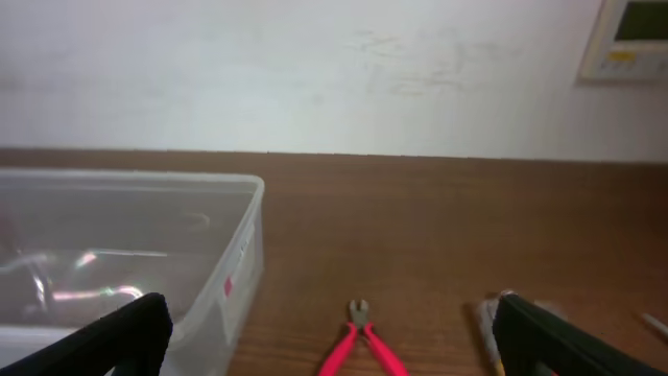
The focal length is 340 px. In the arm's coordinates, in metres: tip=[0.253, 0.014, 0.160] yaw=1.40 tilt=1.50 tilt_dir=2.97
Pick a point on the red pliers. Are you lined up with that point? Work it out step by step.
Red pliers: pixel (383, 351)
Spot straight below the gripper: below the picture
Gap right in the picture ≈ 0.038 m
Gap up in the picture ≈ 0.103 m
Picture right, in the arm's axes = (cos(yaw), sin(yaw)) = (cos(1.40), sin(1.40)) = (0.170, 0.985)
Picture up, in the arm's axes = (-sin(yaw), cos(yaw)) = (-0.985, 0.170)
Move = gap right * picture right + gap up * picture up = 0.038 * (0.170, 0.985) + 0.103 * (-0.985, 0.170) = (-0.095, 0.055) m
Target = tip + move = (0.253, 0.014) + (-0.095, 0.055) = (0.158, 0.069) m
Distance to move = sqrt((-0.095)^2 + 0.055^2) = 0.110 m
Lined up (within 0.02 m)? 0.110 >= 0.02, so no
